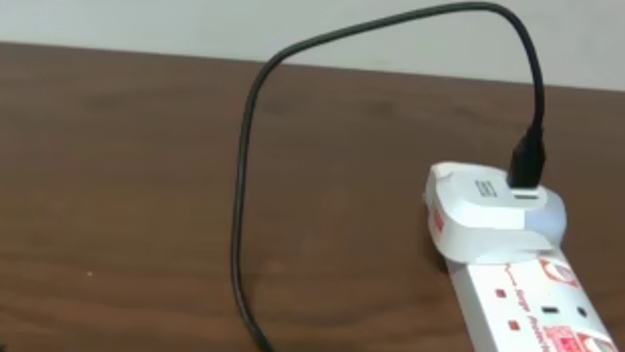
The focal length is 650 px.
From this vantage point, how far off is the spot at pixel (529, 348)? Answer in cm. 29.4 cm
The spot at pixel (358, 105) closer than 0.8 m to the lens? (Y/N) Y
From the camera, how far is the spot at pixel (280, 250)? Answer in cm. 38.0 cm
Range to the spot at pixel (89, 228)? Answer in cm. 38.8 cm
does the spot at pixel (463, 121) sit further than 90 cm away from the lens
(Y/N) N
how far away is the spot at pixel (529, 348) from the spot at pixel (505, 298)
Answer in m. 0.033 m
